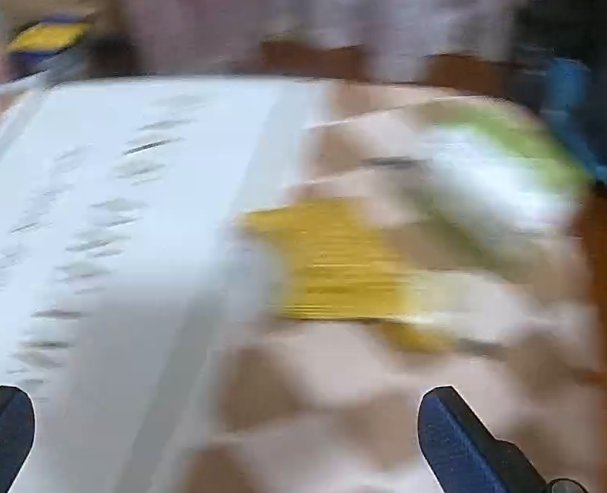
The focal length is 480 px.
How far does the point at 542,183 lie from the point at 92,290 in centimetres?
28.0

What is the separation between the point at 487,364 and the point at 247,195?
187 mm

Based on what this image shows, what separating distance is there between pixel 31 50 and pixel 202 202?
80.0 cm

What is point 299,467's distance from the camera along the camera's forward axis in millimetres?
232

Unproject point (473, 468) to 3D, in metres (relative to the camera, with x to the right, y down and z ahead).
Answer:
(0.035, 0.043, 0.084)

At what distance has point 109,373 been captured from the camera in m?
0.251

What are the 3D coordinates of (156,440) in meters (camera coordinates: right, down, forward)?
(-0.076, 0.104, 0.234)

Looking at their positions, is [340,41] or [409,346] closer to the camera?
[409,346]

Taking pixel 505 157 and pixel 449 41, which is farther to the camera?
pixel 449 41

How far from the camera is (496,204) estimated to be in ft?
0.832

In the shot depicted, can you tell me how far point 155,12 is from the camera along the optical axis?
763 mm

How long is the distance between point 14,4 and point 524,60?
3.808 feet

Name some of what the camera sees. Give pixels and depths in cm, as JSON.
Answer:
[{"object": "crumpled yellow wrapper", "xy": [338, 269], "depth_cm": 24.2}]

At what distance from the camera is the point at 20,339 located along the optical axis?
25.6 centimetres

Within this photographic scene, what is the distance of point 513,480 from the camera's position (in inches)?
2.94

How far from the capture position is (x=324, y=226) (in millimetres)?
259

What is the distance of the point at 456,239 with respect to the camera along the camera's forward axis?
0.978 ft

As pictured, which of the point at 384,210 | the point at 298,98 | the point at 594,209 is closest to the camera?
the point at 384,210
